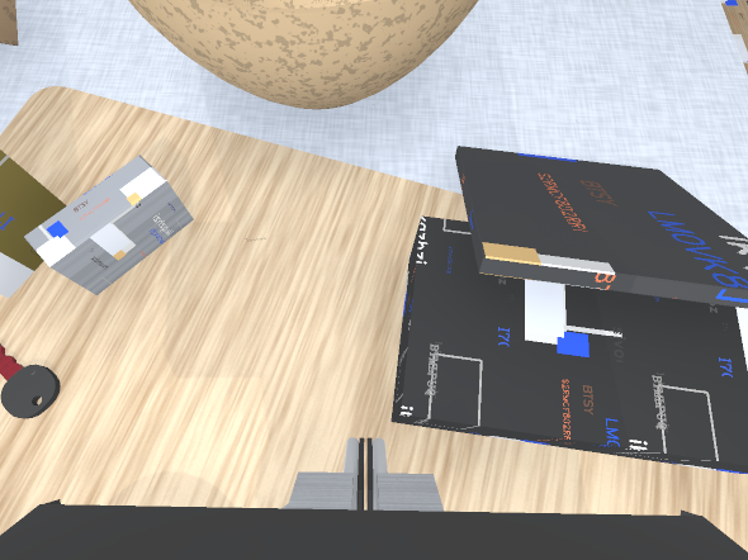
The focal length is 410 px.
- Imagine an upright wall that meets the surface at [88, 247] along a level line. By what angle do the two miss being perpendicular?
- Approx. 89°
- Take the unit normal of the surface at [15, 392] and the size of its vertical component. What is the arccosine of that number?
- Approx. 0°
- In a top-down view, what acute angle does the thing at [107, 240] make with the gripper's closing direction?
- Approx. 47°
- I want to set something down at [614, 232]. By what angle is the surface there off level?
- Approx. 32°
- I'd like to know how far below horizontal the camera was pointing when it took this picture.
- Approx. 67°
